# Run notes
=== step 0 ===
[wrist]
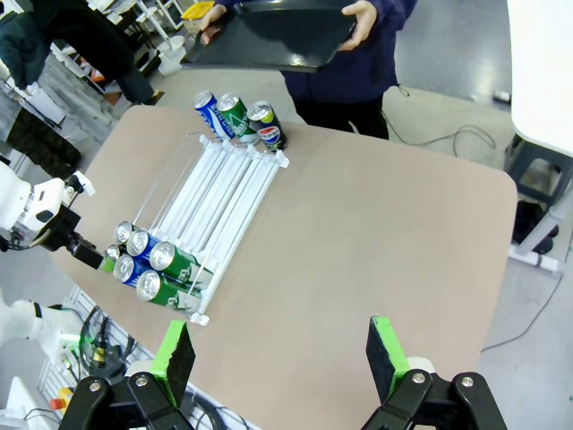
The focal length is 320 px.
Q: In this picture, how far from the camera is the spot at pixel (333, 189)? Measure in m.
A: 0.624m
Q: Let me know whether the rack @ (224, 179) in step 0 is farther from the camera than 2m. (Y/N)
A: N
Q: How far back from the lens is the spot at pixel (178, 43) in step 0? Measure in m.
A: 2.690m
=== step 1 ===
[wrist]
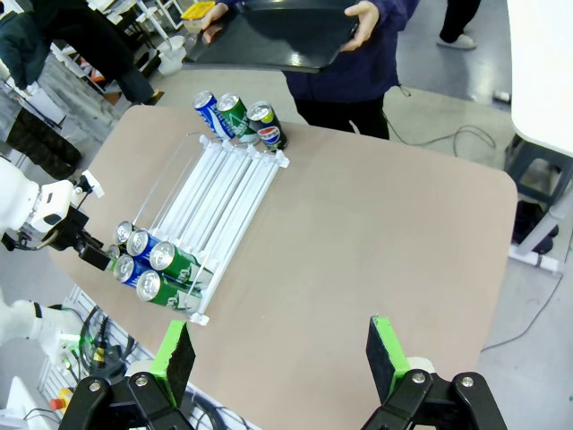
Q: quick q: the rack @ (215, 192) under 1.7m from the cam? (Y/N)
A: Y
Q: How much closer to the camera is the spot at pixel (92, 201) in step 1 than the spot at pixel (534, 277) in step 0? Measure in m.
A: 0.291m
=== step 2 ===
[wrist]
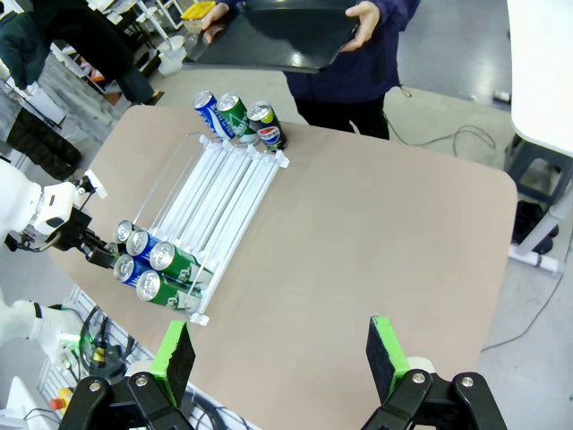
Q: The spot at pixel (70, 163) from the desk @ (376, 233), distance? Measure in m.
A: 2.737m
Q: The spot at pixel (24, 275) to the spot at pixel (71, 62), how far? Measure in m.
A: 2.039m
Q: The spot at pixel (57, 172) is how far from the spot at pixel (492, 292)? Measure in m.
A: 2.907m
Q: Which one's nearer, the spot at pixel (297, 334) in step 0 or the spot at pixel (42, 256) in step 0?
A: the spot at pixel (297, 334) in step 0
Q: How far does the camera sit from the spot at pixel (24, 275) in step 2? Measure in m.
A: 2.331m
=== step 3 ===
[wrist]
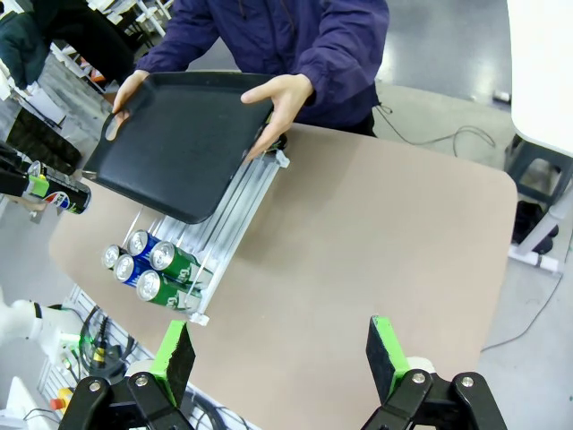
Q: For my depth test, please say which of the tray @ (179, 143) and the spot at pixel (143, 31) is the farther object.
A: the spot at pixel (143, 31)
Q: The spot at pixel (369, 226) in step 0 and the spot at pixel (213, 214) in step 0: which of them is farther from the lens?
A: the spot at pixel (213, 214) in step 0
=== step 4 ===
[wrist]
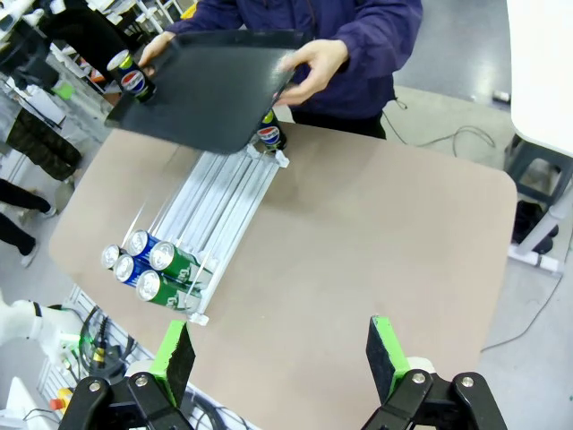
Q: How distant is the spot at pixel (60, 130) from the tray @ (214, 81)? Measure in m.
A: 3.559m
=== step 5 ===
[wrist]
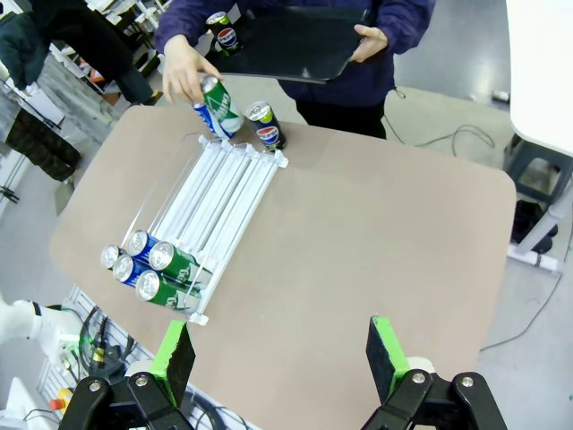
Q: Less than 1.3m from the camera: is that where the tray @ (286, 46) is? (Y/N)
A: Y
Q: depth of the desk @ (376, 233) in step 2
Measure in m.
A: 0.562m
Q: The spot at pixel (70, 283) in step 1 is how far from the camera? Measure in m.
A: 2.034m
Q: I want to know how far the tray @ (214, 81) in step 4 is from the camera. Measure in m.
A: 0.519m
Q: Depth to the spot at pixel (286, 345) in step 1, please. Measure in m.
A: 0.533m
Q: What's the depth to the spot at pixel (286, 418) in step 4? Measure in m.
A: 0.479m
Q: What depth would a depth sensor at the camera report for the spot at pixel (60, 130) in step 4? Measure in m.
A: 2.970m
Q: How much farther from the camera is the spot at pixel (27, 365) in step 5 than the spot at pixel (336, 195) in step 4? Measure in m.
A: 1.212m
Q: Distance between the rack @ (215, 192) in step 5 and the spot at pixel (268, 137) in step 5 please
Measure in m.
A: 0.169m
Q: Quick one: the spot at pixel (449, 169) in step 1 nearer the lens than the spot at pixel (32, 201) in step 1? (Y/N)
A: N
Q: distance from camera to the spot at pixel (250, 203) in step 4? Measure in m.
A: 0.666m
